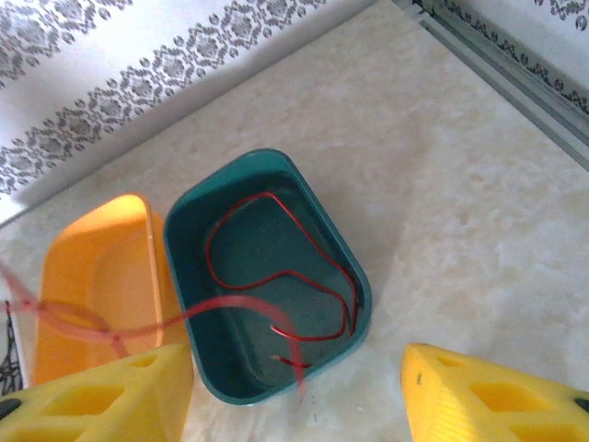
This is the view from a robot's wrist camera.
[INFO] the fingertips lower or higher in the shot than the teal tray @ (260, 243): Lower.
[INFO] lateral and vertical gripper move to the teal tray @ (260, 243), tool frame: 1.5 inches left / 5.1 inches down.
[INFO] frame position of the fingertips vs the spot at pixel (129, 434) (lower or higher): Higher.
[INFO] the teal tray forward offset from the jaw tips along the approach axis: 11.9 inches.
